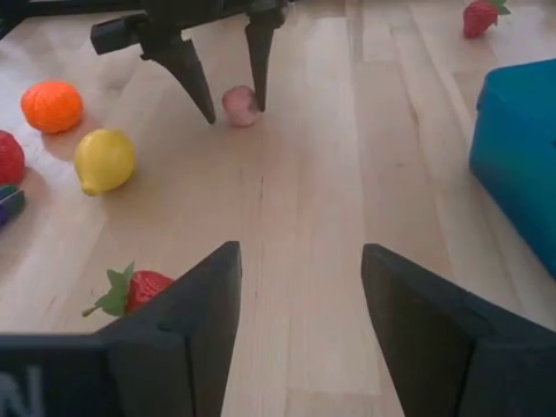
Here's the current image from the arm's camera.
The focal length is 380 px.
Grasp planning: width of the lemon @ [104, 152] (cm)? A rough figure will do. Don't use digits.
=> four centimetres
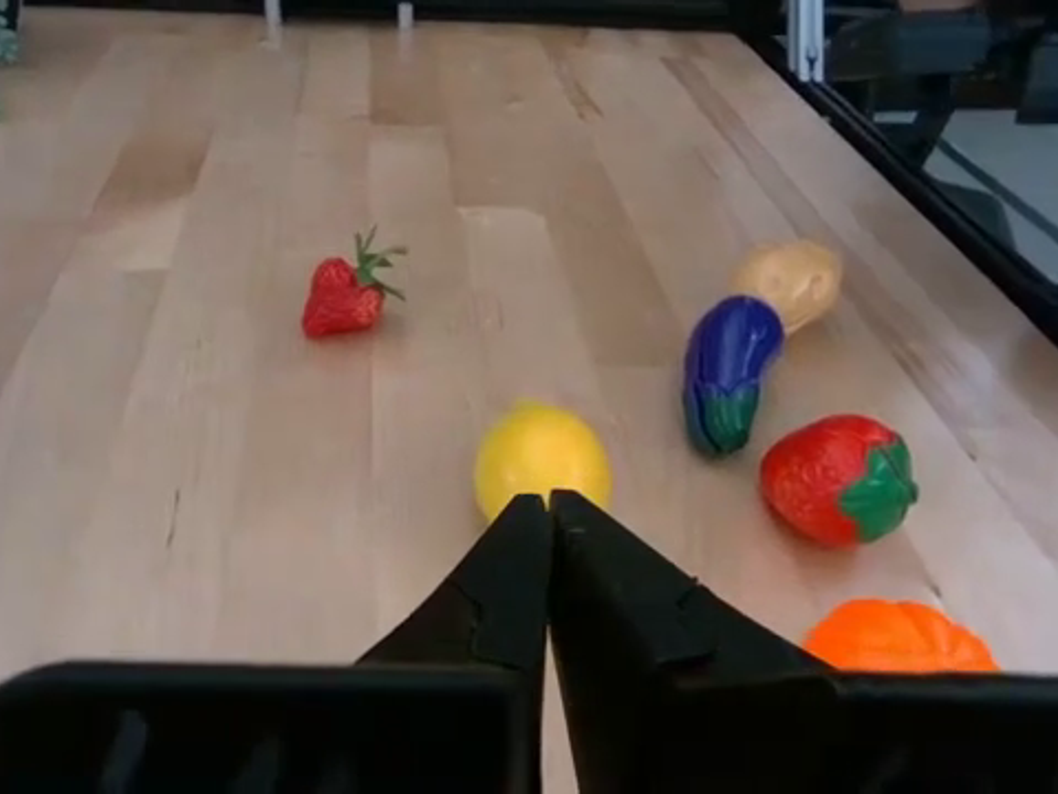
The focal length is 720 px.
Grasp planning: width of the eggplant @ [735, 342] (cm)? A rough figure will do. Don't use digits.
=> three centimetres
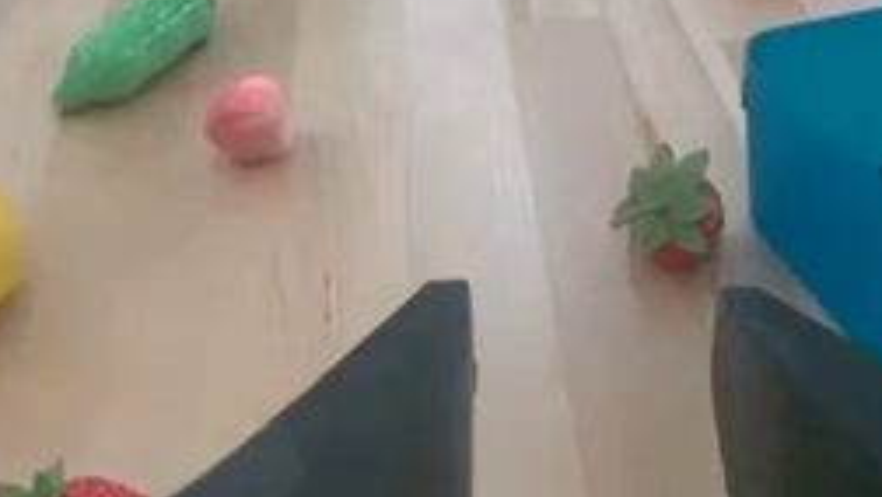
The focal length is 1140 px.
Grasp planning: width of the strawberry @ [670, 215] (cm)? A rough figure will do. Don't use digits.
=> three centimetres
